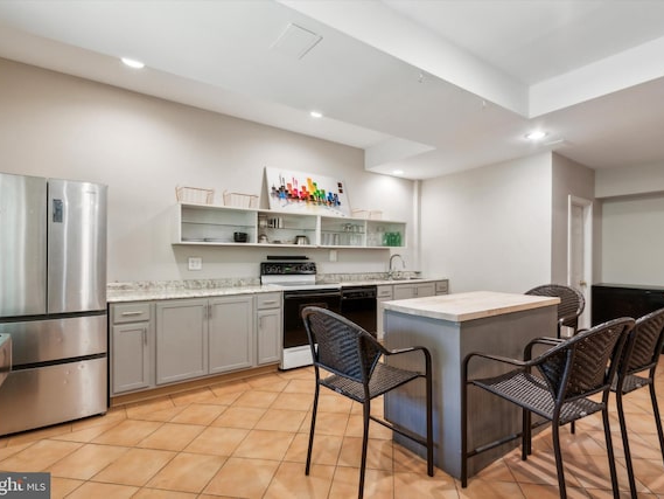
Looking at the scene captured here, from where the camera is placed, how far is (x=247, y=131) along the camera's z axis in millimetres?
4199

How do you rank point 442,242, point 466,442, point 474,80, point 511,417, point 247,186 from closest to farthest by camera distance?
point 466,442
point 511,417
point 474,80
point 247,186
point 442,242

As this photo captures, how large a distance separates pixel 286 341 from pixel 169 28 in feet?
9.35

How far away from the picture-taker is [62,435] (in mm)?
2510

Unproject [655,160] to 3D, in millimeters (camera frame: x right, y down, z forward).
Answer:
(4358, -1197, 4565)

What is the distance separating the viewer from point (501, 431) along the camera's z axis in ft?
6.85

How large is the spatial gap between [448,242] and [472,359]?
11.9 ft

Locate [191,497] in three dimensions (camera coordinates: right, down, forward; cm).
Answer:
(-72, 128, 183)

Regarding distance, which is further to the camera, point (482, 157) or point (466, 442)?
point (482, 157)

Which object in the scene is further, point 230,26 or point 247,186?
point 247,186

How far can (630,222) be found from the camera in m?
5.12

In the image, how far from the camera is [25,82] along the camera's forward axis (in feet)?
9.95

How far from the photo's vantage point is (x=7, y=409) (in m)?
2.47

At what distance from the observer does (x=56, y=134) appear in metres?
3.15

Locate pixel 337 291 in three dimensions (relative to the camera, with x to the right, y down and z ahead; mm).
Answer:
(73, 485, 4051)

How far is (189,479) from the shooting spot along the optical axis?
1977mm

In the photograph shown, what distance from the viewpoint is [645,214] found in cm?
498

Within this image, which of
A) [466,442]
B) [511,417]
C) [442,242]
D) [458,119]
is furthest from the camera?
[442,242]

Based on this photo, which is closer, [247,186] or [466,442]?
[466,442]

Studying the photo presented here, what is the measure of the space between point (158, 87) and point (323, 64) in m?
1.92

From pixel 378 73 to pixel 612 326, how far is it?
205 cm

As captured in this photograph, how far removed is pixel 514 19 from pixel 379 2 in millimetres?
916

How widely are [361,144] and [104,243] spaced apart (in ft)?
11.3
